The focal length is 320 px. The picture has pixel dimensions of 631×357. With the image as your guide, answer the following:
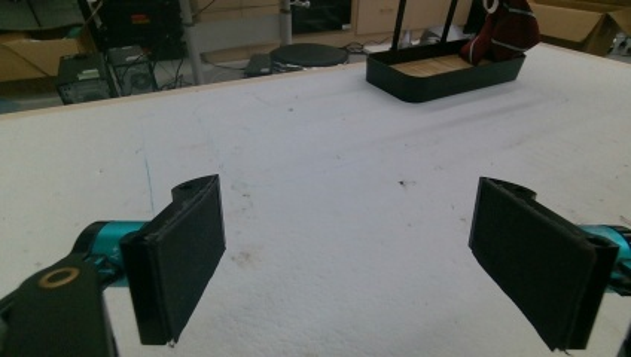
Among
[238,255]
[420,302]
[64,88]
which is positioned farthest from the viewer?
[64,88]

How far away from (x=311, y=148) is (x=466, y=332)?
0.184 meters

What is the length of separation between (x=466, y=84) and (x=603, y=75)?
0.256 m

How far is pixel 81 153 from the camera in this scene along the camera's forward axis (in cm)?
27.2

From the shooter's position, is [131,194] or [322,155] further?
[322,155]

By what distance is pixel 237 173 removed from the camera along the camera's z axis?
0.253 meters

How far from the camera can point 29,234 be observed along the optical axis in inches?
7.75

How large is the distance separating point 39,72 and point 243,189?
2.451 meters

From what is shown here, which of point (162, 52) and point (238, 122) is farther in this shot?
point (162, 52)

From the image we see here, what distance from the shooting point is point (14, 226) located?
20.2cm

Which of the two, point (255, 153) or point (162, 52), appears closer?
point (255, 153)

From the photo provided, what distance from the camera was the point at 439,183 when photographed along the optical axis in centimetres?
24.7

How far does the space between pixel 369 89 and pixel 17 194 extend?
35.0cm

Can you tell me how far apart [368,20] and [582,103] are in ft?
8.931

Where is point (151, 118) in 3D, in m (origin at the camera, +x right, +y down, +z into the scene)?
(-0.168, -0.062, 0.328)

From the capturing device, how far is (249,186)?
240mm

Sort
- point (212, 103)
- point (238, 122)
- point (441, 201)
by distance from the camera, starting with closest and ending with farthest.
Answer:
point (441, 201), point (238, 122), point (212, 103)

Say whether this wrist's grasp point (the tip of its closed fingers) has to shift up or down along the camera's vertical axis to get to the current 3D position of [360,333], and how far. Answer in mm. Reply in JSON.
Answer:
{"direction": "down", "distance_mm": 65}

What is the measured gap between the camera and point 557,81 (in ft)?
1.465

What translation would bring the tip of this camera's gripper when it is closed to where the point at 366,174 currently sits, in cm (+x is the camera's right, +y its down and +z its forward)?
(3.1, -1.1, 14.1)

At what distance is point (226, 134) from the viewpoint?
30.4 centimetres

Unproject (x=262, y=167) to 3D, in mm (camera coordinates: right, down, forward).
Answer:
(-43, -9, 261)

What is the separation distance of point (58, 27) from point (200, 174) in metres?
2.699

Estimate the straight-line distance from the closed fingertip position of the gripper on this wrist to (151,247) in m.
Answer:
0.066

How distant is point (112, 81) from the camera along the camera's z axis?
135.0cm

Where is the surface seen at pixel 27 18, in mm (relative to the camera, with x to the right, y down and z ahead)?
(-2016, -1121, 2251)

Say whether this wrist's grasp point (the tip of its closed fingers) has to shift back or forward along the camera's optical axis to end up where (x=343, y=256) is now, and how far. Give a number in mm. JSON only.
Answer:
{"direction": "forward", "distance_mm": 74}
